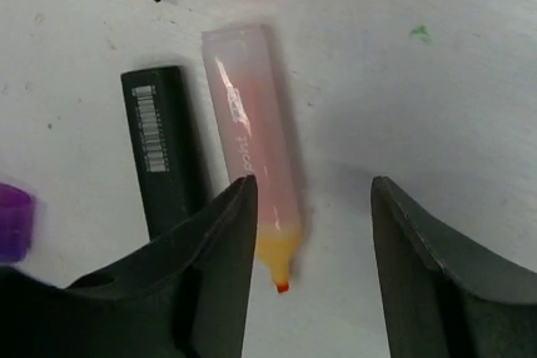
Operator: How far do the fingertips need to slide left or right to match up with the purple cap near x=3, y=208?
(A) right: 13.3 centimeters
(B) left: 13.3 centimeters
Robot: (B) left: 13.3 centimeters
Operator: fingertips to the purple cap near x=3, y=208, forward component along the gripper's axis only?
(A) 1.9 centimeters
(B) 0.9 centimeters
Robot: (A) 1.9 centimeters
